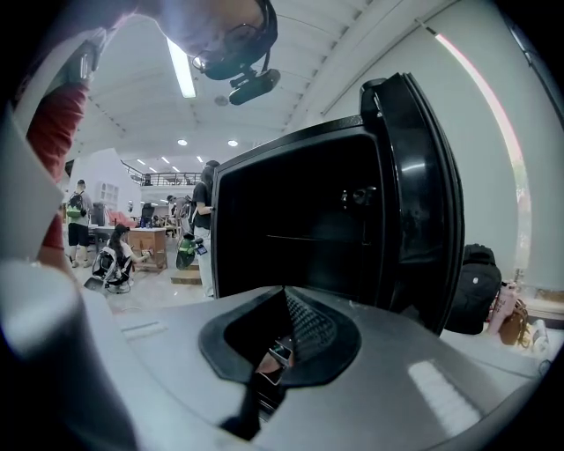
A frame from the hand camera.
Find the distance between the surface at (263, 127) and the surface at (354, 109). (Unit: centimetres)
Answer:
About 199 cm apart.
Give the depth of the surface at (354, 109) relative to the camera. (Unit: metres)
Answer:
The surface at (354, 109) sits about 1.09 m away.
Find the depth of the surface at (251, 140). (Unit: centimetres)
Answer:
The surface at (251, 140) sits about 250 cm away.
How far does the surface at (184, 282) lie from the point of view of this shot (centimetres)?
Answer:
Somewhere near 159 cm.
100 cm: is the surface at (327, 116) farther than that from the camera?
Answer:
Yes
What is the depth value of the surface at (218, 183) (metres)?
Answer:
Estimated at 0.30 m.
